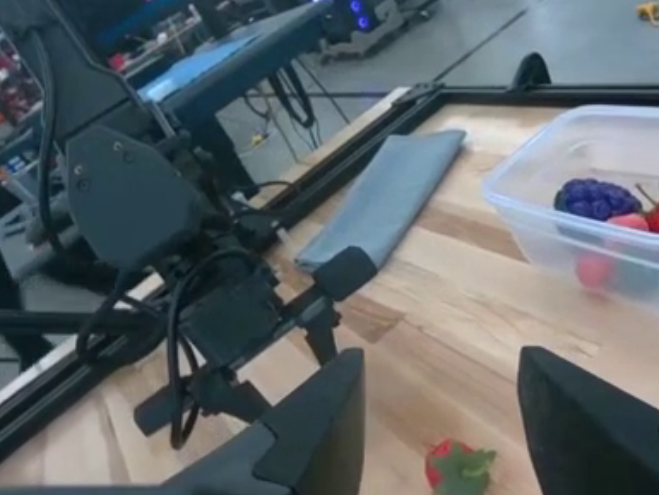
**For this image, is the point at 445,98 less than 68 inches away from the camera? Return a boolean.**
True

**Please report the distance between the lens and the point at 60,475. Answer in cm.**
Its depth is about 55.4 centimetres.

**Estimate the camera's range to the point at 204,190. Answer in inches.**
Roughly 13.6 inches from the viewpoint.

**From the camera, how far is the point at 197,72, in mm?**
Approximately 1155 millimetres.

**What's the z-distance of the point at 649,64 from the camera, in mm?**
2416 millimetres.

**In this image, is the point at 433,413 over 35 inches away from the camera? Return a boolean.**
False

